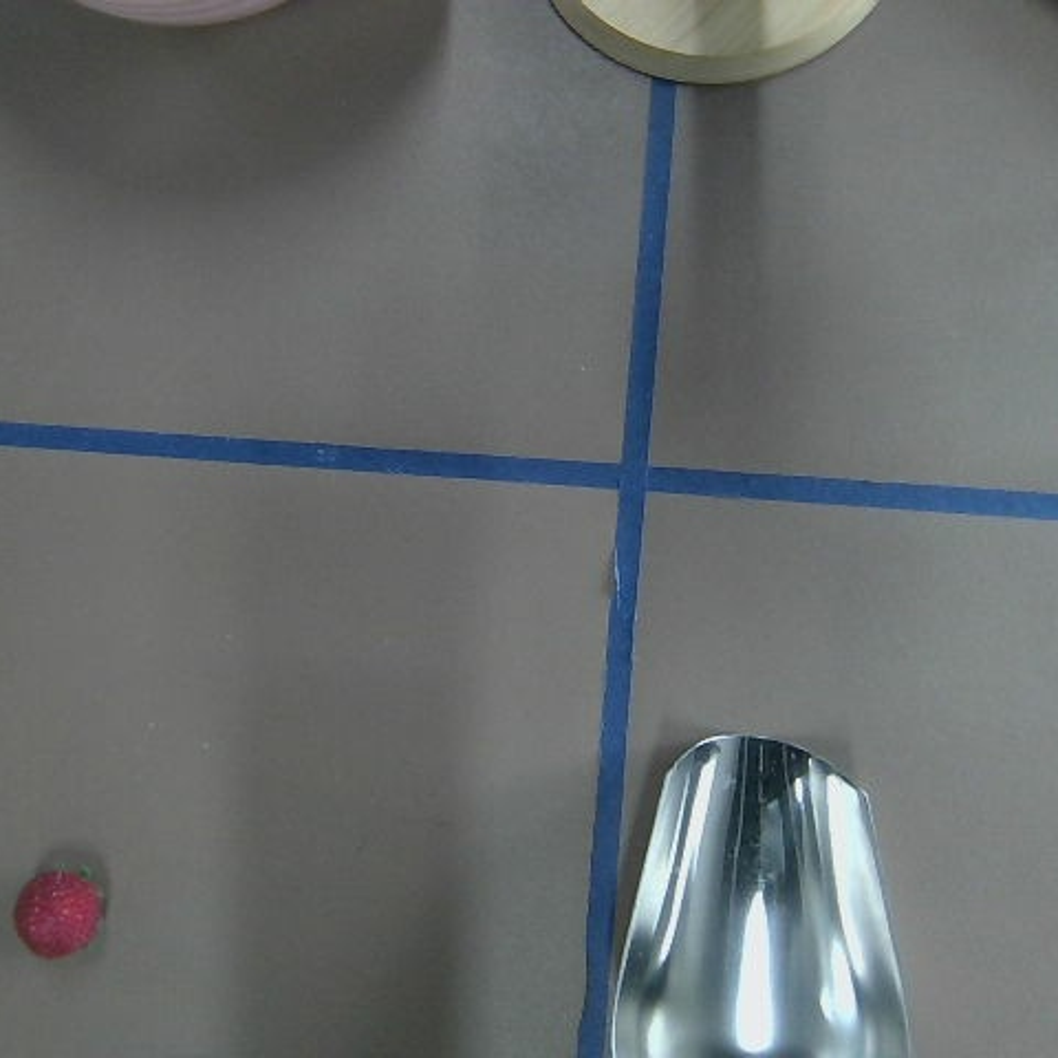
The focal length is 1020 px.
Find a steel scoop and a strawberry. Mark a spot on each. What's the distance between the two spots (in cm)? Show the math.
Steel scoop: at (757, 953), depth: about 35.6 cm
Strawberry: at (60, 904), depth: about 38.0 cm
Gap across the image: about 25.2 cm
Depth gap = 38.0 - 35.6 = 2.4 cm
Total distance = sqrt(gap across the image^2 + depth gap^2) = sqrt(25.2^2 + 2.4^2) = 25.3 cm
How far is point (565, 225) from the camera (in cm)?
40.1
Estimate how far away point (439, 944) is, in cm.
38.7
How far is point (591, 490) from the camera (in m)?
0.393
